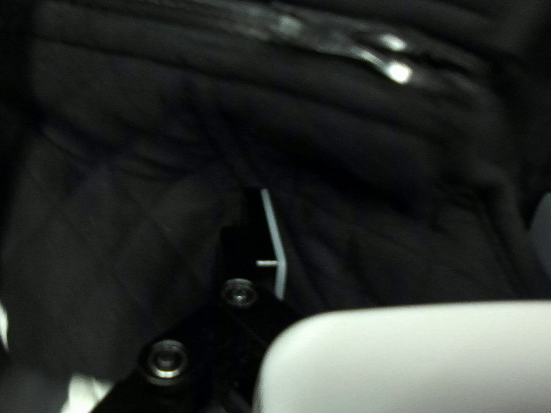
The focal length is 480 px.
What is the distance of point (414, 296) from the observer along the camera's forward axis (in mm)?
166

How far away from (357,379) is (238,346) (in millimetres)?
35

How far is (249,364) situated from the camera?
0.348ft

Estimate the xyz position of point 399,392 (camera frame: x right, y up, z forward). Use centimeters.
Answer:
(1.7, -2.6, 7.0)

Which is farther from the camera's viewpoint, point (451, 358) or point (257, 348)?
point (257, 348)

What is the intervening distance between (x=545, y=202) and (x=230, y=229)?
94 millimetres

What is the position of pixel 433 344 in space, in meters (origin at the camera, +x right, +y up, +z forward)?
(0.024, -0.021, 0.078)

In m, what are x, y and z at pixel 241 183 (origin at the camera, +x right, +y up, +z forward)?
(-0.011, 0.008, 0.155)

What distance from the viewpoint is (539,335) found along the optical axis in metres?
0.082

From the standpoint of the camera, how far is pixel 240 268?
4.70 inches

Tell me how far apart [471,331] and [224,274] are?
0.056 meters

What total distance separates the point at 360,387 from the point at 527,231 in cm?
11.6

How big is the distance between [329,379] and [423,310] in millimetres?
22

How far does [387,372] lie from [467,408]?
10mm

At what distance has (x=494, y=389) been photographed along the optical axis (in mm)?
72

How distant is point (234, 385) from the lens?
108mm

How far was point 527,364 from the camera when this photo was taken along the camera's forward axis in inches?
3.01

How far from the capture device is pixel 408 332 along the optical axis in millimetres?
80

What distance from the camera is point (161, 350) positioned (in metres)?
0.094

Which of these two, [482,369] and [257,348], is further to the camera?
[257,348]
